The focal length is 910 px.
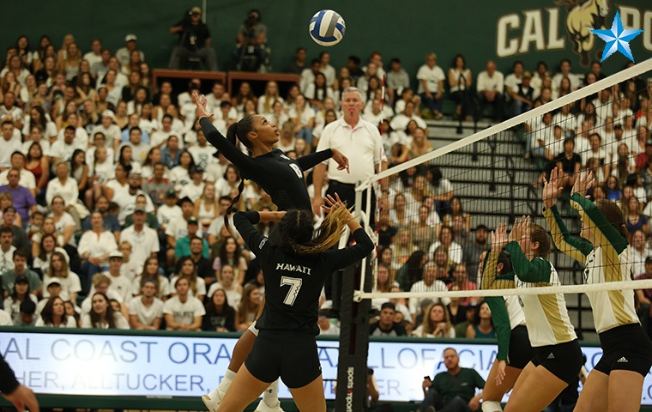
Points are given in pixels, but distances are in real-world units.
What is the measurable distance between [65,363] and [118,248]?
3.22m

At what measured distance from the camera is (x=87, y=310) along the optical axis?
42.1ft

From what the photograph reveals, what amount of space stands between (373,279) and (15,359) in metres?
4.76

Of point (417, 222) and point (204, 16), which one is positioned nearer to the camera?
point (417, 222)

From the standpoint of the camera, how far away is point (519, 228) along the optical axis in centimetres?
764

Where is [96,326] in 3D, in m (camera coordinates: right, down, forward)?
(-3.20, 1.68, 12.77)

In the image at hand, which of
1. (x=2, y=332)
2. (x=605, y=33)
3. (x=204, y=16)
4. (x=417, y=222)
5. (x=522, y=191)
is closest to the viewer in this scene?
(x=605, y=33)

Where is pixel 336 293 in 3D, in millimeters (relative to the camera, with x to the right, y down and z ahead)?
(113, 920, 9664)

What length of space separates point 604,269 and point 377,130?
3.88 meters

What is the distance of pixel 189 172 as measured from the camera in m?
17.1

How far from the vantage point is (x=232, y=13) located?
23.0 m

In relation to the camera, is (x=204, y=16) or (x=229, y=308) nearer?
(x=229, y=308)

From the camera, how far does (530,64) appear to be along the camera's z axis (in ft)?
77.2

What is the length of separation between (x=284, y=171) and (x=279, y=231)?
810 millimetres

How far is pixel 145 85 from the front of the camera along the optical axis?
2027 centimetres

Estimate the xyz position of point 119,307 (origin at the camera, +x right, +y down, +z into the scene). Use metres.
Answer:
(-2.92, 1.44, 12.96)

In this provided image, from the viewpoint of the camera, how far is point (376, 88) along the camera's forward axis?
66.2 feet

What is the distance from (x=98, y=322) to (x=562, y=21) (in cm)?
1524

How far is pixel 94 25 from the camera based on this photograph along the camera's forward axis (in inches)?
896

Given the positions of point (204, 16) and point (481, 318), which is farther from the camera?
point (204, 16)

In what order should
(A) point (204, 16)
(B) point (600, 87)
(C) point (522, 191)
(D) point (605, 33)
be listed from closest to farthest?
(B) point (600, 87), (D) point (605, 33), (C) point (522, 191), (A) point (204, 16)

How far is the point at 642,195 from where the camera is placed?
52.4ft

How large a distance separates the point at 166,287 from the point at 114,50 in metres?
10.5
